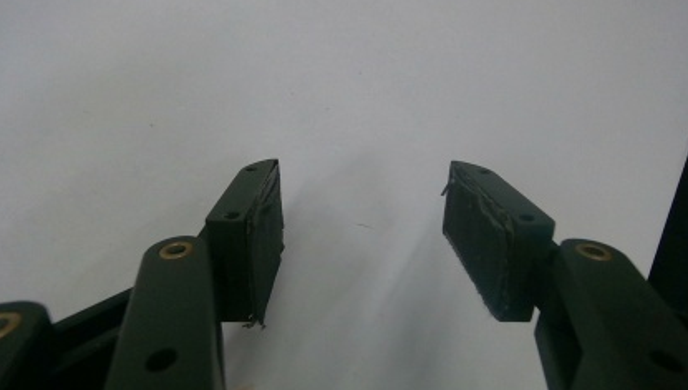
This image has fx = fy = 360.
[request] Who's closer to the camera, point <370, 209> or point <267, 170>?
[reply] point <267, 170>
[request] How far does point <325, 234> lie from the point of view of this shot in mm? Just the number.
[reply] 128
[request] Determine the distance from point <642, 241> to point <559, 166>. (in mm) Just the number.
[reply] 47
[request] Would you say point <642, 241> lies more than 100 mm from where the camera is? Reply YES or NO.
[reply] YES
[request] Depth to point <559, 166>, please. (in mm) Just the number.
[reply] 159
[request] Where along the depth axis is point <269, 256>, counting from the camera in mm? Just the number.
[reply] 92
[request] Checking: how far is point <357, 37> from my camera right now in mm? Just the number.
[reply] 158
